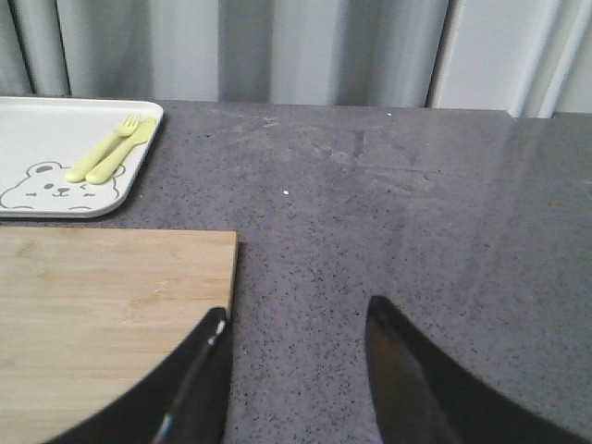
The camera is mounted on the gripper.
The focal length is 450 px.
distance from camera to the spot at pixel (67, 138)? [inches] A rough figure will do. 22 inches
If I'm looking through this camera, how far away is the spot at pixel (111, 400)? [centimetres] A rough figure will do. 28 centimetres
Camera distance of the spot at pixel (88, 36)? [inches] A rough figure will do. 26 inches
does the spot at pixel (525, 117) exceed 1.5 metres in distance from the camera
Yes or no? No
